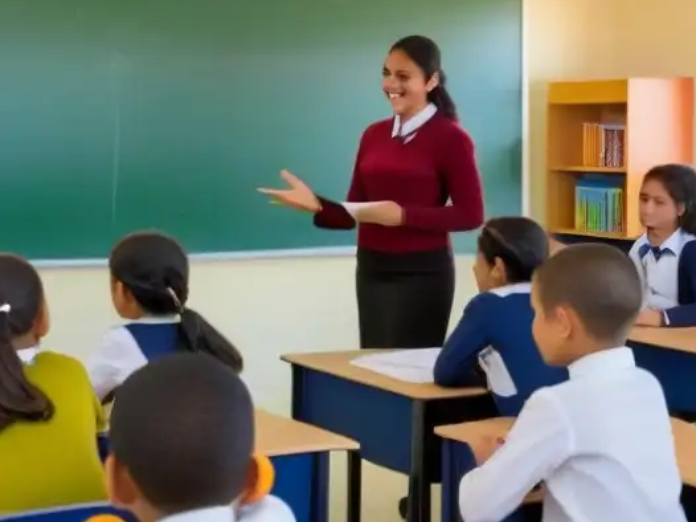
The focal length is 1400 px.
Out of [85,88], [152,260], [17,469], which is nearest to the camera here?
[17,469]

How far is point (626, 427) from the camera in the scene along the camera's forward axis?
2.41 m

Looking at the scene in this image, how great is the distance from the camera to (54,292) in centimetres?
619

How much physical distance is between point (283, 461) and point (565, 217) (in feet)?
14.9

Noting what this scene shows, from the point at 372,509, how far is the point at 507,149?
2.55m

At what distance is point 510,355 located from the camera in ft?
11.6

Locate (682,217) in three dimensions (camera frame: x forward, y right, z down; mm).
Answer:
(4689, 1097, -141)

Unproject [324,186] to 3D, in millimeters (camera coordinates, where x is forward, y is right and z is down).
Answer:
(6722, -113, -359)

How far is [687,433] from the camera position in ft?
10.1

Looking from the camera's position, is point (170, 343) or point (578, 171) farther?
point (578, 171)

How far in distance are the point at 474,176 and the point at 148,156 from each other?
2324 mm

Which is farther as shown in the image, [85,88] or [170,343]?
[85,88]

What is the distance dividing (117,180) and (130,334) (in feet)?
10.6

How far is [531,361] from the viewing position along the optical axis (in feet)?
11.6

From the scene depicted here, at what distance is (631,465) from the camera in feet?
7.84

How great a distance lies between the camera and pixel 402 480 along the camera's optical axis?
5658 millimetres

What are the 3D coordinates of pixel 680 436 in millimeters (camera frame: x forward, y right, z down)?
(3059, 715, 378)

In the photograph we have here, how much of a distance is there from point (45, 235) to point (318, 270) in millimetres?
1367

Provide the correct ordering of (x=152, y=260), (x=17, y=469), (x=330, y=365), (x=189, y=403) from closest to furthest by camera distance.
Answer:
(x=189, y=403)
(x=17, y=469)
(x=152, y=260)
(x=330, y=365)

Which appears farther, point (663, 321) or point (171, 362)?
point (663, 321)

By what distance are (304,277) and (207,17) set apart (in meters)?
1.32

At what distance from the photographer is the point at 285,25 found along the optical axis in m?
6.56

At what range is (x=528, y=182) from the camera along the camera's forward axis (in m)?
7.22
